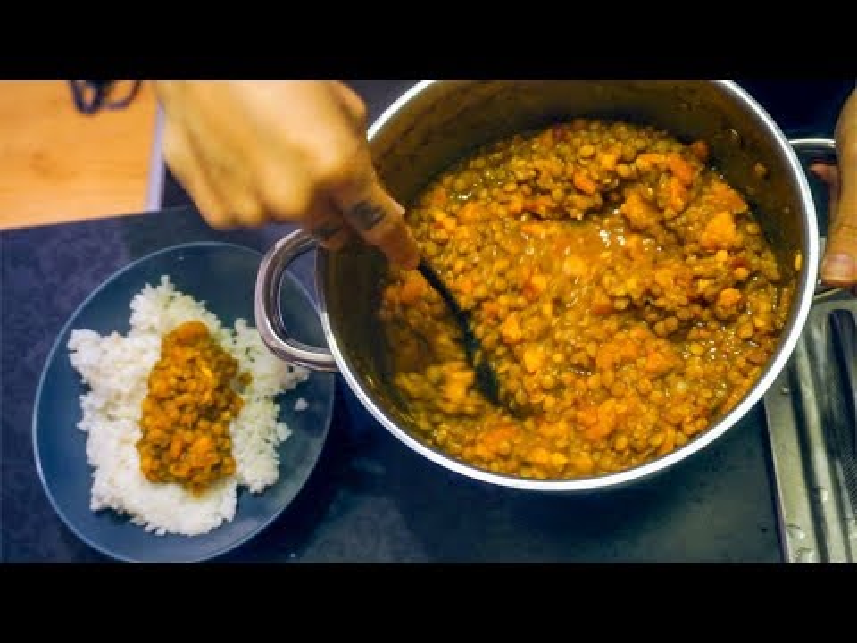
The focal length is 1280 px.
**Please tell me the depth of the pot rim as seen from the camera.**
roughly 0.59 meters

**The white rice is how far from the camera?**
roughly 0.77 meters

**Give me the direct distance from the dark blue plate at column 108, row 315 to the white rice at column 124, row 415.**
roughly 0.07 meters

